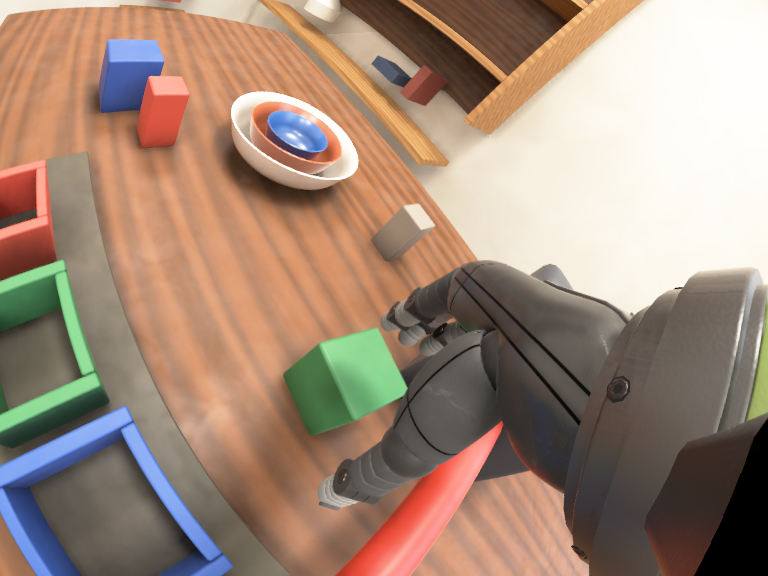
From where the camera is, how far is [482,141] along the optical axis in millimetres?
1424

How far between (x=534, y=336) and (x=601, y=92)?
5.195ft

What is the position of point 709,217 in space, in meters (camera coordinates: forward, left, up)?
(0.879, -1.406, 0.305)

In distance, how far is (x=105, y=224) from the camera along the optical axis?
0.22m

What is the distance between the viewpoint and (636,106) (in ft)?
3.10

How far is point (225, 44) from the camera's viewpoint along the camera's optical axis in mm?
508

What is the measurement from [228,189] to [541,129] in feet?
4.64

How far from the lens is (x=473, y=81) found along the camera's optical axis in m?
1.31

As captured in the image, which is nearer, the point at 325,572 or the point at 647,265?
the point at 325,572

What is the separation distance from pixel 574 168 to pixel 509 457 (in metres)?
1.38

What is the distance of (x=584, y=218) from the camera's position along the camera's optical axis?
125.3 centimetres

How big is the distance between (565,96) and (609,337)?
62.10 inches

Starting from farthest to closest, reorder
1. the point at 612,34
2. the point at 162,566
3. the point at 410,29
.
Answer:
the point at 410,29 > the point at 612,34 > the point at 162,566

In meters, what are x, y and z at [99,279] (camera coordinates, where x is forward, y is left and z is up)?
(0.184, 0.219, 0.007)

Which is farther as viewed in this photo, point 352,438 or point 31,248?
point 352,438

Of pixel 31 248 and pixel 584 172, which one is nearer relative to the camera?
pixel 31 248

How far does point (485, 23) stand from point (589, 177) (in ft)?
2.93

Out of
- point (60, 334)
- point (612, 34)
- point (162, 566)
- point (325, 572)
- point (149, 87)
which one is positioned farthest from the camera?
point (612, 34)

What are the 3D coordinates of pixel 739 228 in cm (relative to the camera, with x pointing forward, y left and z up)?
(78.7, -155.1, 26.0)

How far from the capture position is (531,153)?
1.31m

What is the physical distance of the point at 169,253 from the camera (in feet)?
0.82

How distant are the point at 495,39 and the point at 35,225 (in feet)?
5.63

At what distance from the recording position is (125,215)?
0.23 metres
